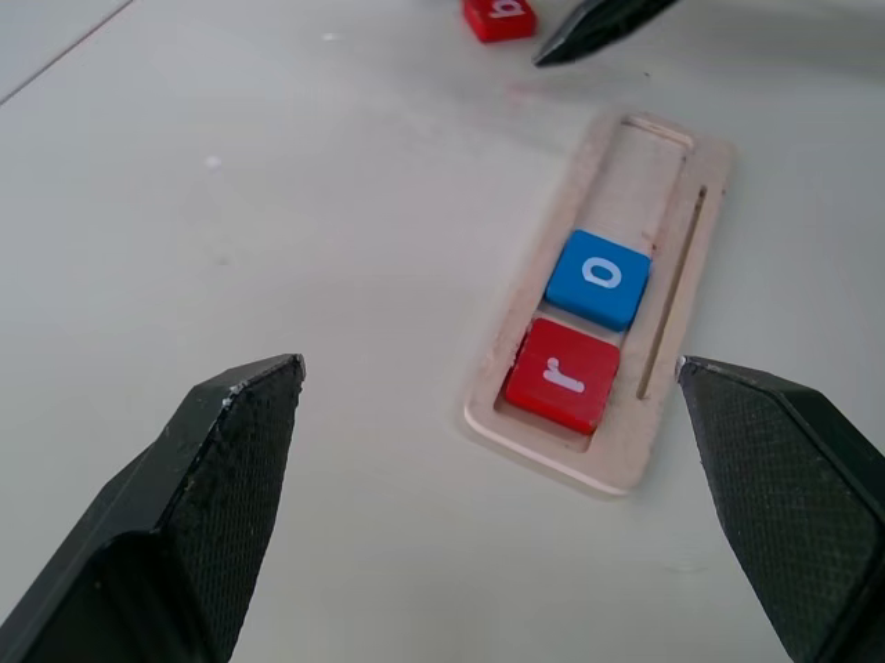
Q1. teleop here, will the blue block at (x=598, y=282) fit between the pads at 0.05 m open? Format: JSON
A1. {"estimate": true}

